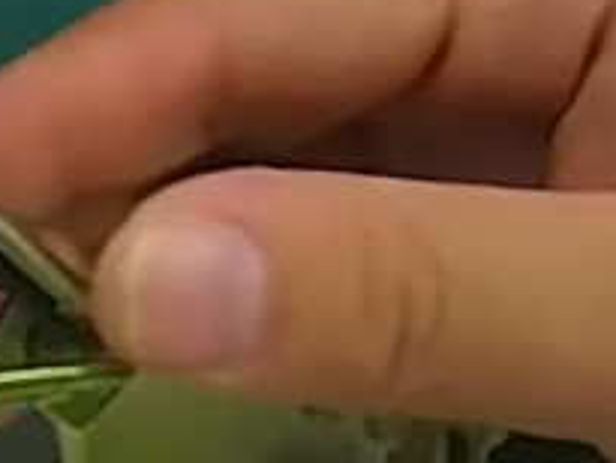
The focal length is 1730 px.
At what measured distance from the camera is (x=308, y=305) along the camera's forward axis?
0.15 meters

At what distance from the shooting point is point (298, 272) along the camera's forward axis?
0.480 feet

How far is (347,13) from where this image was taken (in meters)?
0.16

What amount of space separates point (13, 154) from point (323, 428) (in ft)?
0.15

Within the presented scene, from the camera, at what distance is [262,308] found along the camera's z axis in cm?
14.6

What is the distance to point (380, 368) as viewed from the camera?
148 millimetres

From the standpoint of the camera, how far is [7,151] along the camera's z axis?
0.529 ft

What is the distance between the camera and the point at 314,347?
0.15m

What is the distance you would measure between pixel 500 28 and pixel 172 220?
0.04m

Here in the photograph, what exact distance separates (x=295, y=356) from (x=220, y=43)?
30mm

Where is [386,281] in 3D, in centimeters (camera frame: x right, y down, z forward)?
(0.7, 0.4, 14.7)

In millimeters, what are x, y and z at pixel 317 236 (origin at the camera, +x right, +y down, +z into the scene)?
(1, 0, 147)

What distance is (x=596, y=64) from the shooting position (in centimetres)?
15.6

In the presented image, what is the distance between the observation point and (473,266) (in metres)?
0.15

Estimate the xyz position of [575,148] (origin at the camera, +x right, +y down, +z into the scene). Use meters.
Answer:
(0.025, -0.008, 0.161)
